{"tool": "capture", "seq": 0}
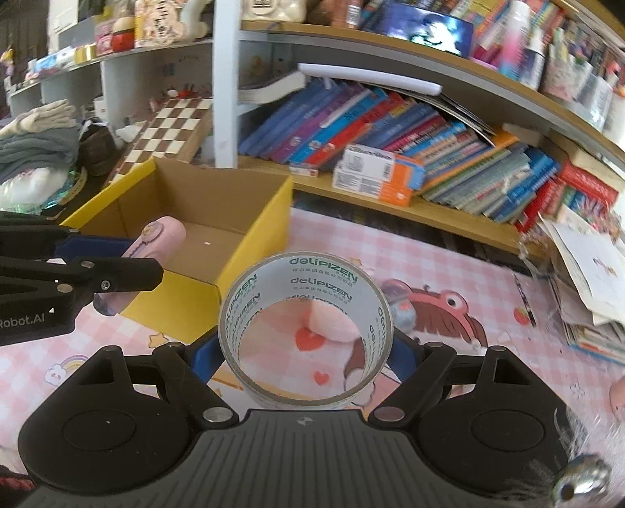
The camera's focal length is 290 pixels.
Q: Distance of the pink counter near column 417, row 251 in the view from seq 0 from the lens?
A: 487 millimetres
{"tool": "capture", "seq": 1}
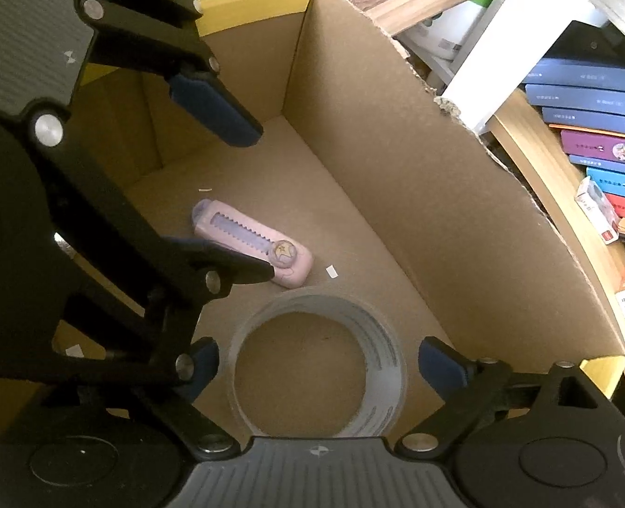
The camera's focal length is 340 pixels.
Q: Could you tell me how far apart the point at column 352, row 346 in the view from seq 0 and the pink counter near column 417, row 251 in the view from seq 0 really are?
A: 240 millimetres
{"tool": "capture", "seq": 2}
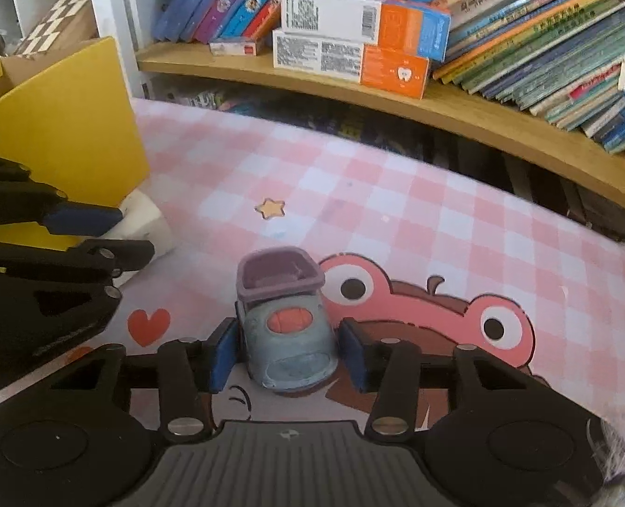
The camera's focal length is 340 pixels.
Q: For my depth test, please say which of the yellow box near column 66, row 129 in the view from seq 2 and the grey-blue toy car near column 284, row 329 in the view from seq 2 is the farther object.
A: the yellow box
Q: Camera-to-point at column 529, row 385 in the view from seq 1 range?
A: 76 millimetres
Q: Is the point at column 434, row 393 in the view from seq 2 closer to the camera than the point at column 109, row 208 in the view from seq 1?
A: no
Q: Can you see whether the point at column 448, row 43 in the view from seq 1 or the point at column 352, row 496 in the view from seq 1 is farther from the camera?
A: the point at column 448, row 43 in the view from seq 1
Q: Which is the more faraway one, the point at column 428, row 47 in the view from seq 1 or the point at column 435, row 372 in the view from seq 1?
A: the point at column 428, row 47 in the view from seq 1
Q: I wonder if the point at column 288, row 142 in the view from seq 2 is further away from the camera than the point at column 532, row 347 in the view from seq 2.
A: yes
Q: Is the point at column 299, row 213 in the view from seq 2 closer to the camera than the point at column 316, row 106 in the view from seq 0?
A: yes
